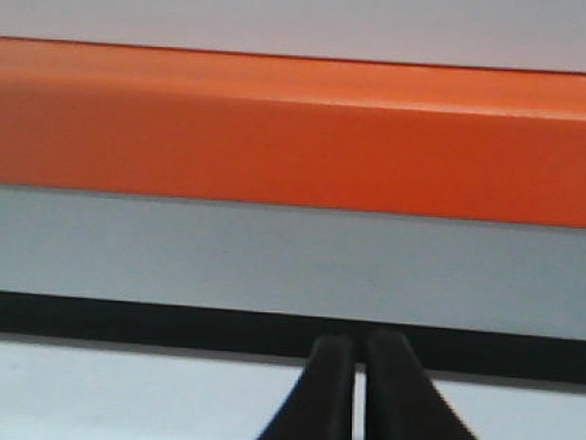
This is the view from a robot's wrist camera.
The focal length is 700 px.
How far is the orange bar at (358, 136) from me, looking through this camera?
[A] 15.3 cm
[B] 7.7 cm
A

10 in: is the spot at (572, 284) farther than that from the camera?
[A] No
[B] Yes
A

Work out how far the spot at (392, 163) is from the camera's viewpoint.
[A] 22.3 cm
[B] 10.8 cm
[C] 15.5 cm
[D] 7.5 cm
C

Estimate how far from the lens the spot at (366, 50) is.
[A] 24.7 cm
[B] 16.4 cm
B

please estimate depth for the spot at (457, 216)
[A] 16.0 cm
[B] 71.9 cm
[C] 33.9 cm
A

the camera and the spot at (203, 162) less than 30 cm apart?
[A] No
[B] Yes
B

